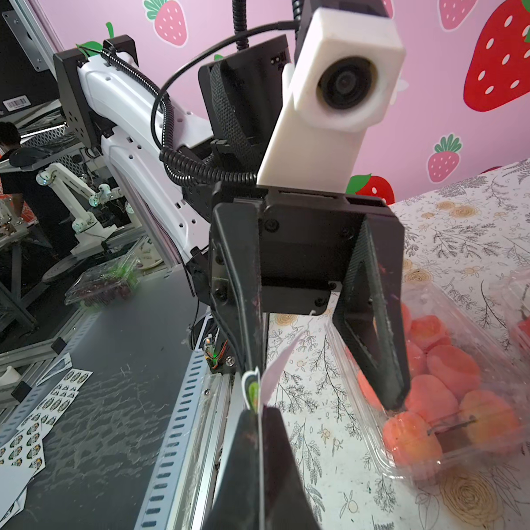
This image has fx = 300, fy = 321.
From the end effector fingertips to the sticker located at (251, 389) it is 26 mm.
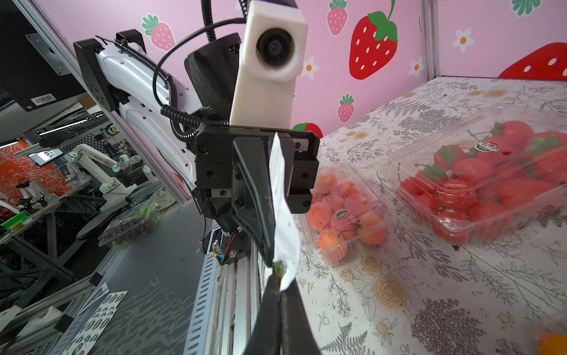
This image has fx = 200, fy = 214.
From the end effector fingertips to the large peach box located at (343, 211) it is 248 mm.
